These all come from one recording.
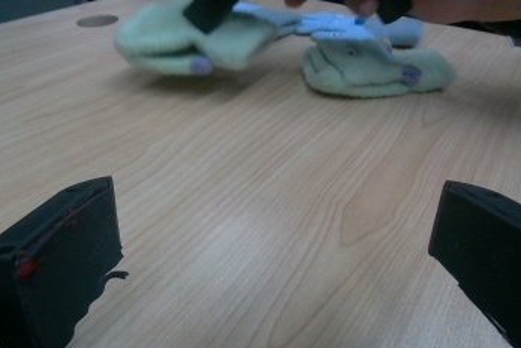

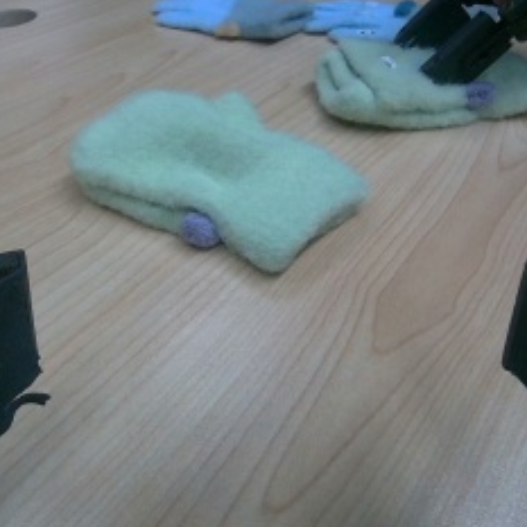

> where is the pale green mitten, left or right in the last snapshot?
left
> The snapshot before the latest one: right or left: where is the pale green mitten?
right
